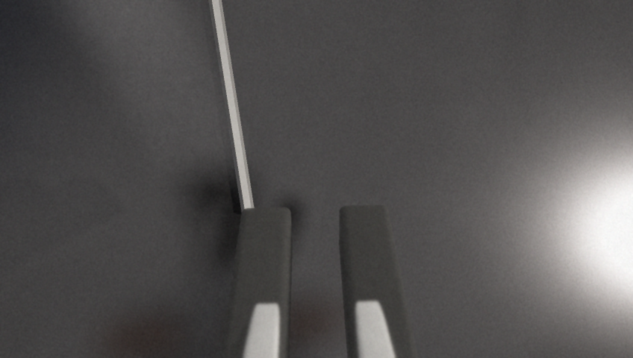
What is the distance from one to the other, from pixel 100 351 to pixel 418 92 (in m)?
0.11

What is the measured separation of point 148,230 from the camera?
155 millimetres

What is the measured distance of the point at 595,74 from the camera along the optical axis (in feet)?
0.58

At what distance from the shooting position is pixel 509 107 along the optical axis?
0.566 ft

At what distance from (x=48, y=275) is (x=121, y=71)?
0.186 ft

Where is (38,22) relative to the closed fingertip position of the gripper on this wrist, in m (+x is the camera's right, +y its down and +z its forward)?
(-0.072, -0.050, 0.044)

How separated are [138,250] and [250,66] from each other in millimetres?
58

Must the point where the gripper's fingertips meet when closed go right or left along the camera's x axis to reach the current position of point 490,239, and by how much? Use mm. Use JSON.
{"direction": "right", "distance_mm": 51}

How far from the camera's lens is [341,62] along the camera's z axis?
6.48 inches

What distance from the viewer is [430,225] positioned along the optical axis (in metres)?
0.17

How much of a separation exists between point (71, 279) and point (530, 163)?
0.13 metres

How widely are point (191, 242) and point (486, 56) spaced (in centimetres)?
10.1

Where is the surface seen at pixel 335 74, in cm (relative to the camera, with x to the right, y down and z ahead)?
(0.5, -3.0, 16.4)

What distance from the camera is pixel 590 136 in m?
0.18

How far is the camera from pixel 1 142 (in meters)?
0.15

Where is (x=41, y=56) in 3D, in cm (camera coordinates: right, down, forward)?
(-7.2, -3.2, 15.2)

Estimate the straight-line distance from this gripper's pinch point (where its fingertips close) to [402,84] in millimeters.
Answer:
74

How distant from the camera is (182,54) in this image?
0.16m

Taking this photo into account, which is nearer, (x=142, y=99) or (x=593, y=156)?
(x=142, y=99)

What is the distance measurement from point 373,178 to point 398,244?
0.066 feet

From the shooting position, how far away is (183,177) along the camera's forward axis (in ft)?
0.52

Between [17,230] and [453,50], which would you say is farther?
[453,50]

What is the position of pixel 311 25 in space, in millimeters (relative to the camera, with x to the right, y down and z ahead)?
(-1, -43, 163)

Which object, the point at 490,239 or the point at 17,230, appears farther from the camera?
the point at 490,239
